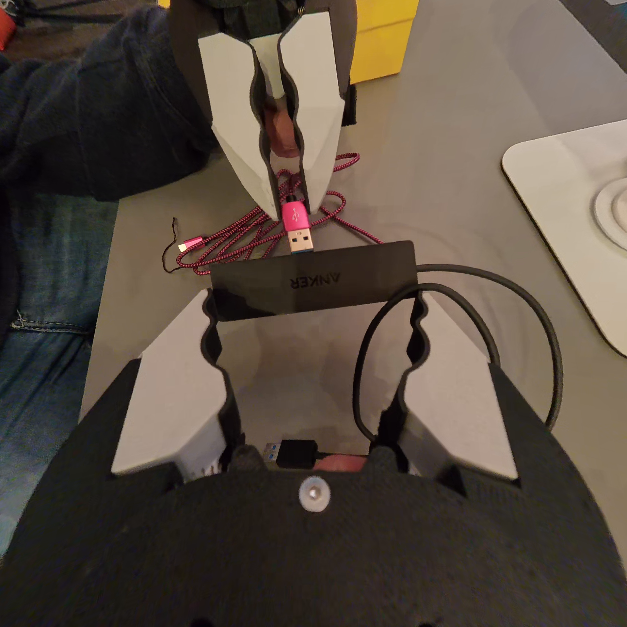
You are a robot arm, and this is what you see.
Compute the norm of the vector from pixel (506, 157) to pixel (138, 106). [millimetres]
348
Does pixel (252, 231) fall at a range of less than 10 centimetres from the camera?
no
